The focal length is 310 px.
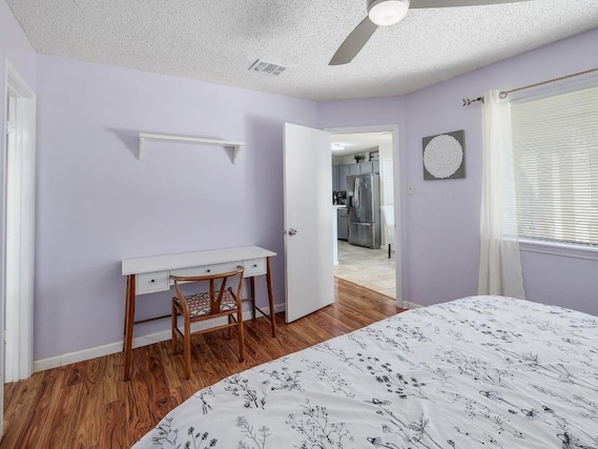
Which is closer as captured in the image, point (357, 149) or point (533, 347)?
point (533, 347)

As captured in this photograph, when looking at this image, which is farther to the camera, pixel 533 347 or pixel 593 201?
pixel 593 201

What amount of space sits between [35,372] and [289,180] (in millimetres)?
2451

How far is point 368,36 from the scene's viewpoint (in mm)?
1600

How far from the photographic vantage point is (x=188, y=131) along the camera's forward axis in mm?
2801

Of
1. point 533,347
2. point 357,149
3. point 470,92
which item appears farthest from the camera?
point 357,149

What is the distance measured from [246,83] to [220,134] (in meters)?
0.53

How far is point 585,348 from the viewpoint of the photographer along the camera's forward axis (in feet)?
3.73

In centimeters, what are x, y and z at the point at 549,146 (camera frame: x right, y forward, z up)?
(185, 226, 58)

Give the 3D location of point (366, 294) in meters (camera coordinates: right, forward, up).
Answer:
(0.86, 3.95, -0.90)

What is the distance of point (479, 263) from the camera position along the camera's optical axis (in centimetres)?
265

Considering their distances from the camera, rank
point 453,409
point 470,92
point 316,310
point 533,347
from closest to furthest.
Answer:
point 453,409 < point 533,347 < point 470,92 < point 316,310

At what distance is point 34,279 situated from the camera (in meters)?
2.24

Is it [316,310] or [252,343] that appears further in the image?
[316,310]

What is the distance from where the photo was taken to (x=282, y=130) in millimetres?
3297

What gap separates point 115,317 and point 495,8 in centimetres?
339

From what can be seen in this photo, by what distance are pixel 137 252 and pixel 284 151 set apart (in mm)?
1563

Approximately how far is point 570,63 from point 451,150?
99 cm

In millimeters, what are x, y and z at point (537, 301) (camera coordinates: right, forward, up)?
(1832, 2345, -588)

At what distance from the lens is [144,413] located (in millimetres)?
1796

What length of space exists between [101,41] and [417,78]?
2.56 m

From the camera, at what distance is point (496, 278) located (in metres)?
2.47

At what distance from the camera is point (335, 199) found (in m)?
8.54
